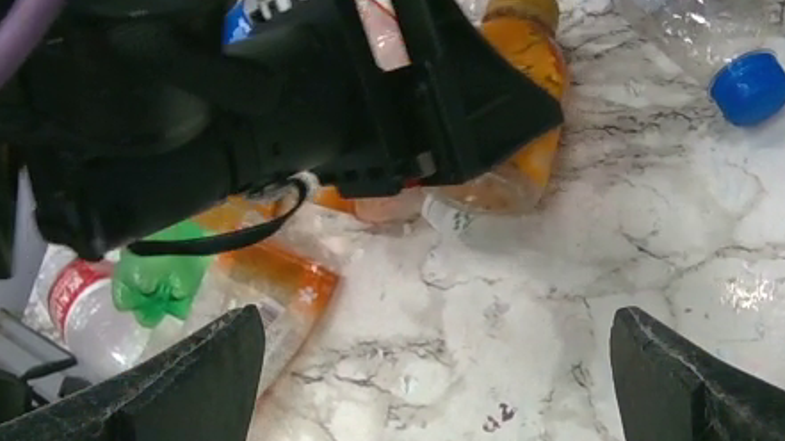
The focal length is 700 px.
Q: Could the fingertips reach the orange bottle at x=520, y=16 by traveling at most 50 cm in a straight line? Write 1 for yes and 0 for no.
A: 1
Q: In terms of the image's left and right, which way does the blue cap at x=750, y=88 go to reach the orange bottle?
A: left
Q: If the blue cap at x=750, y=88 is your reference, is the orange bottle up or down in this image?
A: up
